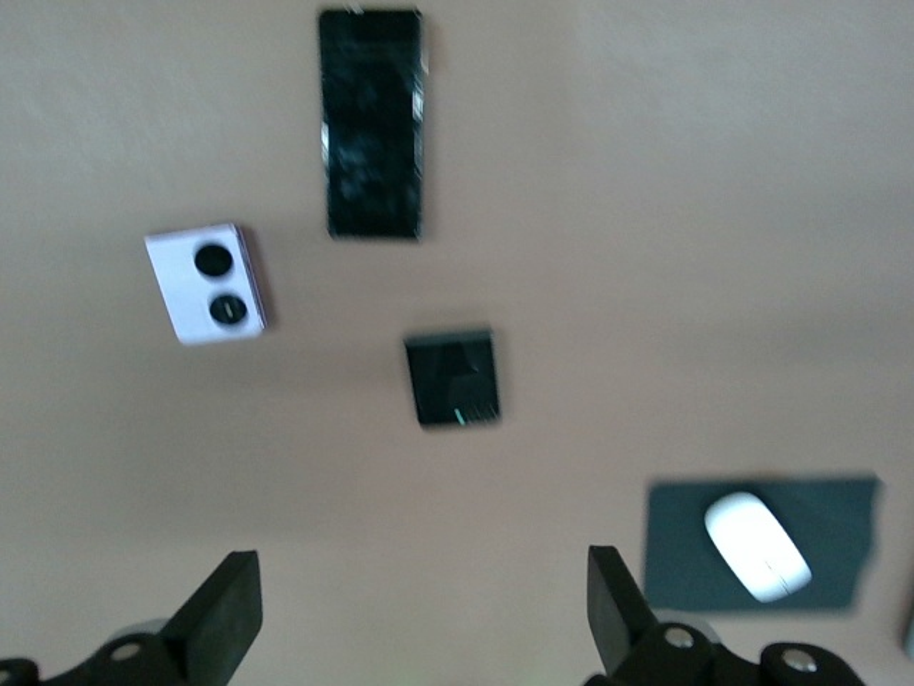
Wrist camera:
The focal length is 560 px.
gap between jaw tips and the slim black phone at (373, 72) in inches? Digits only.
13.5
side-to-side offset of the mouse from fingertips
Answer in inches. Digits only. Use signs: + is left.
-10.5
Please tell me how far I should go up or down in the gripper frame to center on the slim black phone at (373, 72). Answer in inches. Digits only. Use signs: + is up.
9.3
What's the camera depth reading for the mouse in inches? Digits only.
19.2
